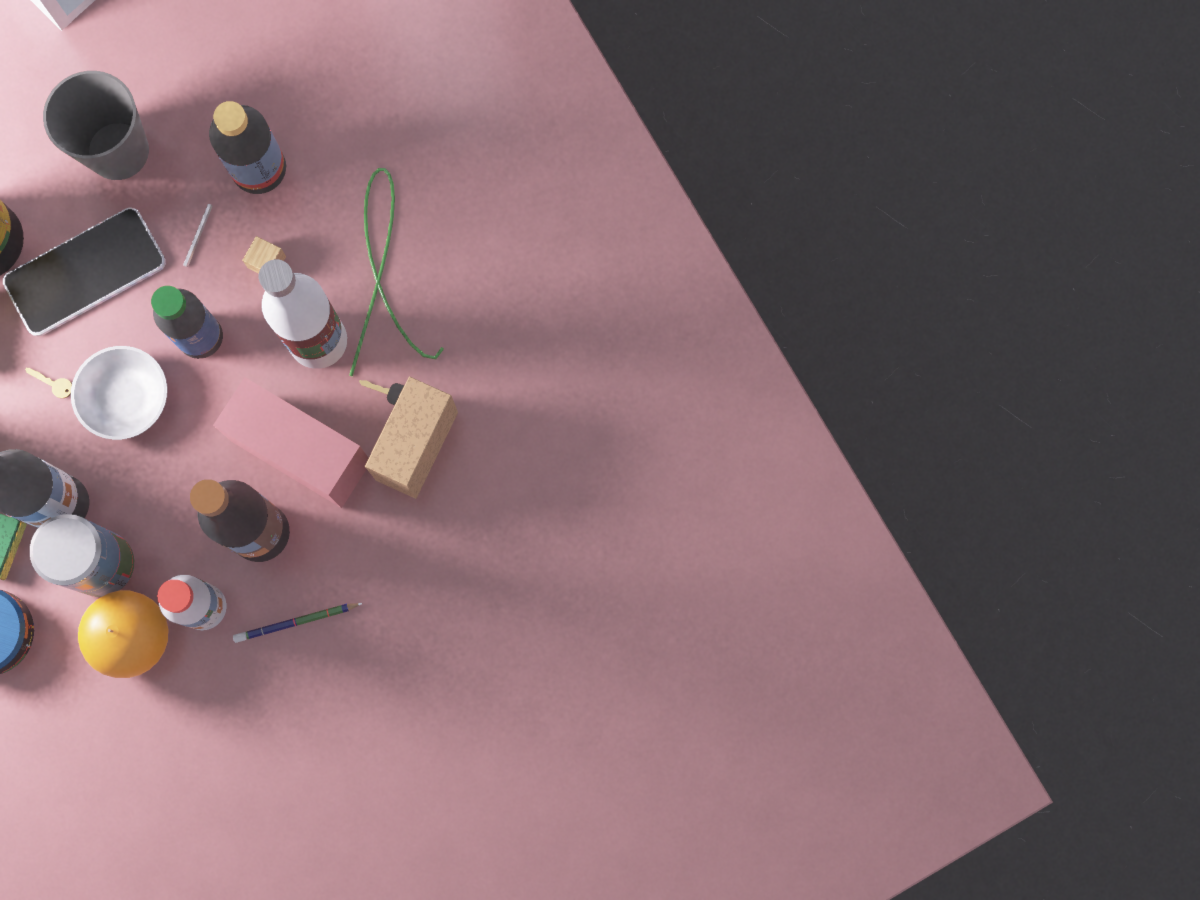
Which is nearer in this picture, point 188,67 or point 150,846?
point 150,846

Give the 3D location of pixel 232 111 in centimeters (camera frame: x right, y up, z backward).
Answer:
(-35.2, 32.4, -160.4)

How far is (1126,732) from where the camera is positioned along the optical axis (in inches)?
92.12

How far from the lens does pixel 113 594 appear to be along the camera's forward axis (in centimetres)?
160.3

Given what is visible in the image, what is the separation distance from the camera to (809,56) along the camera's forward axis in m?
2.521

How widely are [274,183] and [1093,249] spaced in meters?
1.294

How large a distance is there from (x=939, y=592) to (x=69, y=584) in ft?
4.196

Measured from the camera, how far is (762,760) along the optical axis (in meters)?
1.633

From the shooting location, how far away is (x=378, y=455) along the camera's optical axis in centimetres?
160.3

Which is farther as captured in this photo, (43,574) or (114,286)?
(114,286)

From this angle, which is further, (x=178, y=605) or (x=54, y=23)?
(x=54, y=23)

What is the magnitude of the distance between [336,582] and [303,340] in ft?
0.811

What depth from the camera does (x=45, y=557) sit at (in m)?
1.545

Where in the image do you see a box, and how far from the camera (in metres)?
(412,437), 1.606 metres

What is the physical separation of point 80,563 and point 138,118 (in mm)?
451

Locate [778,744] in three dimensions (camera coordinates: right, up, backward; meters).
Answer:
(0.174, -0.287, -1.636)

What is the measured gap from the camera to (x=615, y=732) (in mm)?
1638

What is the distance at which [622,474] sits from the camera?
1684mm
